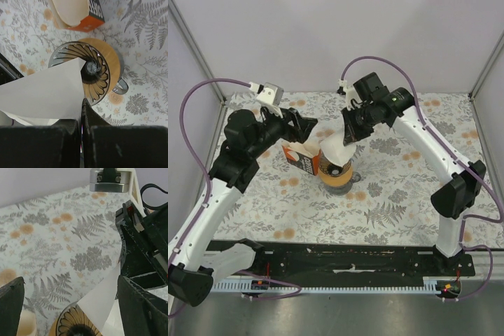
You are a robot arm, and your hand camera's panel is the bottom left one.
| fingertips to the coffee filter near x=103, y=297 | 126 mm |
